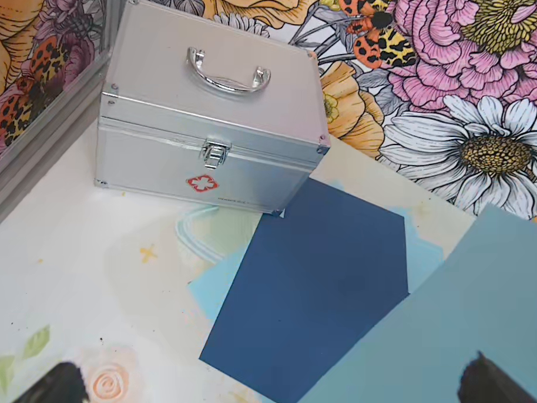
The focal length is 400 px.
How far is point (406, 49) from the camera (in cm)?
56.4
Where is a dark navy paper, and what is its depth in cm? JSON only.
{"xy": [312, 271], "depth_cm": 54.0}
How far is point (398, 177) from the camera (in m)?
0.714
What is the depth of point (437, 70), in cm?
57.5
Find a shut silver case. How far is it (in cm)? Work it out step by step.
Pixel: (209, 127)
Opposite edges: (103, 88), (329, 146)
Apparent span = √((329 − 103)² + (146 − 88)²) = 233 px
Physical span ≈ 24.0 cm
Depth = focal length × physical span / apparent span = 400 × 24.0 / 233 = 41.2 cm
